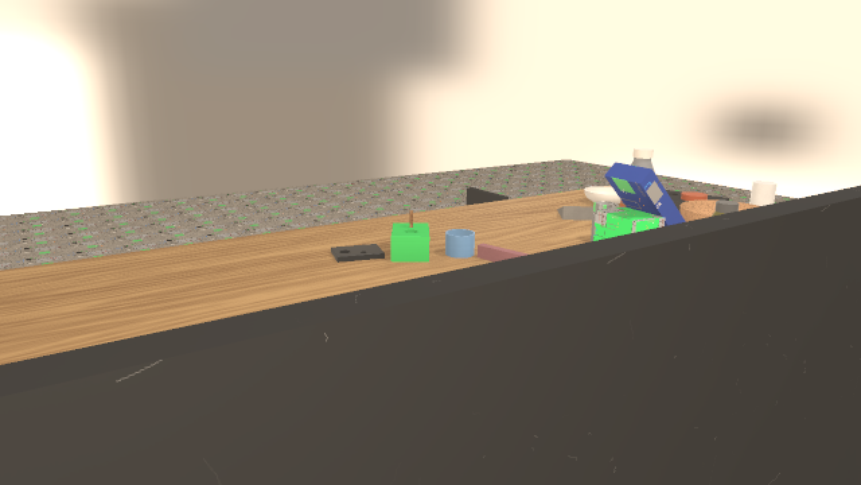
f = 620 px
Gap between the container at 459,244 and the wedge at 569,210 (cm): 30
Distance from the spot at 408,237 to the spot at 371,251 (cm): 7
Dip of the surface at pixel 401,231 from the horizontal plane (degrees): 1
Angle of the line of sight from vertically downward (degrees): 74
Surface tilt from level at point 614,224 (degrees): 89
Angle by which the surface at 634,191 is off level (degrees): 45
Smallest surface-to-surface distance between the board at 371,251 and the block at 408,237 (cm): 1
